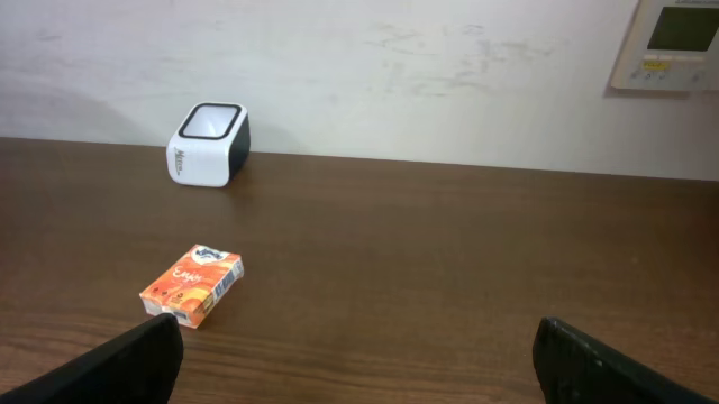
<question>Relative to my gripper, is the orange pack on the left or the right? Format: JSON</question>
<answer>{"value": "left"}</answer>
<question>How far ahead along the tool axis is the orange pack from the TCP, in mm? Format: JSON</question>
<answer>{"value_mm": 167}</answer>
